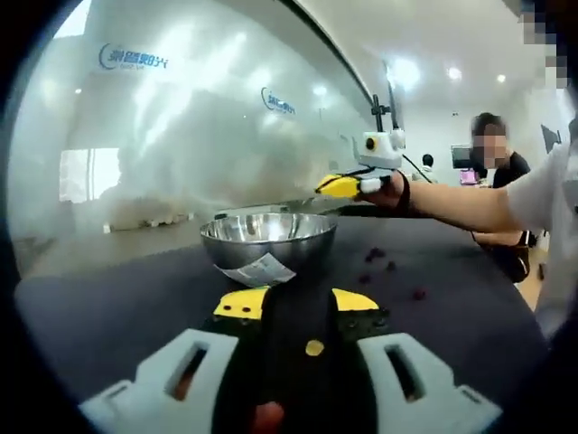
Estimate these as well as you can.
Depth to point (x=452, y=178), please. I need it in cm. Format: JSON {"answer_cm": 275.8}
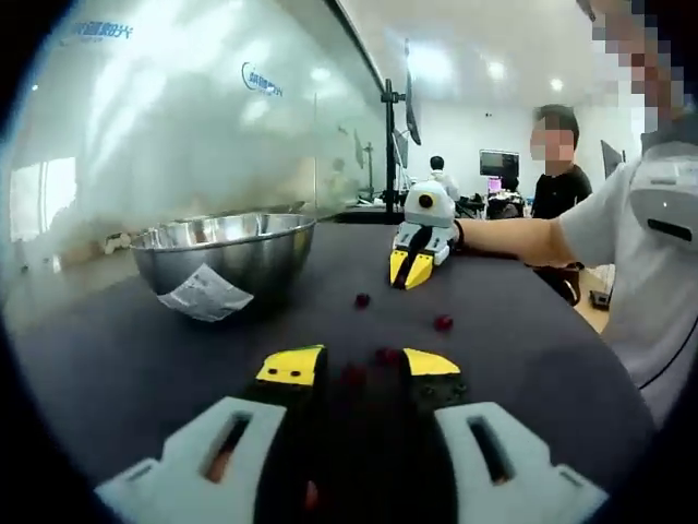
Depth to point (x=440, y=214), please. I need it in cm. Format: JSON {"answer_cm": 33.5}
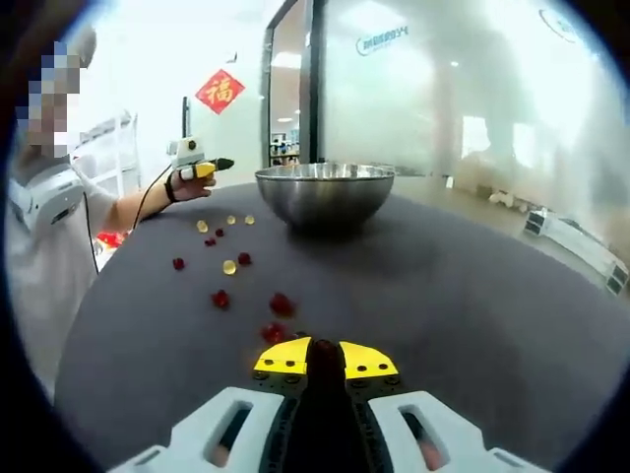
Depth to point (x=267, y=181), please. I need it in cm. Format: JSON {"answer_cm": 22.9}
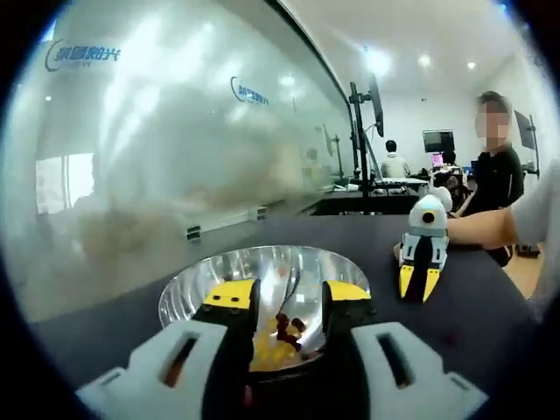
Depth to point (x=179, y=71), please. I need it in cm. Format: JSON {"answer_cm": 36.7}
